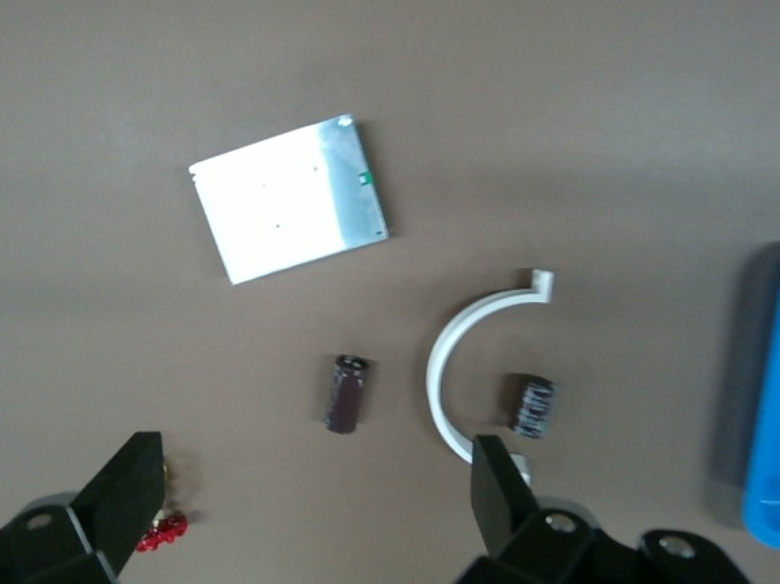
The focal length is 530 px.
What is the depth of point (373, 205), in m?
0.402
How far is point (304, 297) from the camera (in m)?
0.459
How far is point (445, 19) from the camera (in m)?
0.410
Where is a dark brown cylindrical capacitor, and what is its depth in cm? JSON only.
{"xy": [350, 367], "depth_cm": 44.4}
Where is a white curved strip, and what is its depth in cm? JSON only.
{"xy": [537, 293], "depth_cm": 42.2}
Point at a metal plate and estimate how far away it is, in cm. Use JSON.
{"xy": [289, 198], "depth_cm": 40.5}
